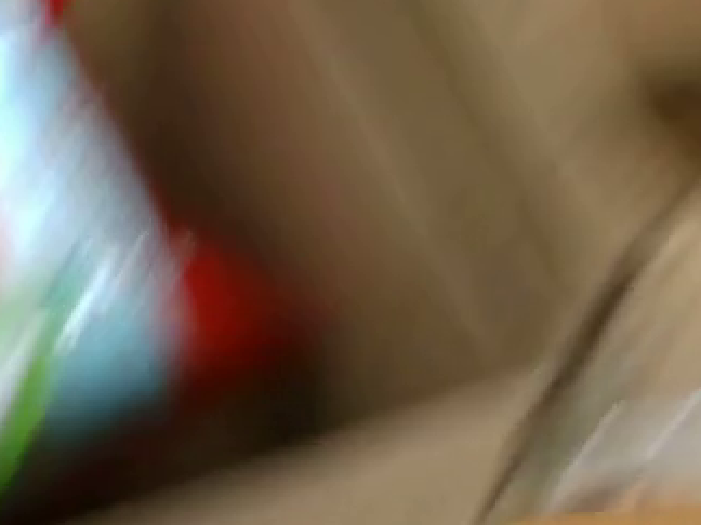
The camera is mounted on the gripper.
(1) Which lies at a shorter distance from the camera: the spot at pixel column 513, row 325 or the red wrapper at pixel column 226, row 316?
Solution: the spot at pixel column 513, row 325
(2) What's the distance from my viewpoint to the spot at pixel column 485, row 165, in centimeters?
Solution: approx. 29.3 centimeters
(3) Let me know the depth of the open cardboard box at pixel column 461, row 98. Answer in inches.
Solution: approx. 11.8 inches
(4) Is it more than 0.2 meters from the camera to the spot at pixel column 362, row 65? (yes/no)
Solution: yes
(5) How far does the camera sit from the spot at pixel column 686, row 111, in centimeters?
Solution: approx. 53.1 centimeters
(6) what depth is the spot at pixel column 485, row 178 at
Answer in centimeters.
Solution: approx. 29.3 centimeters
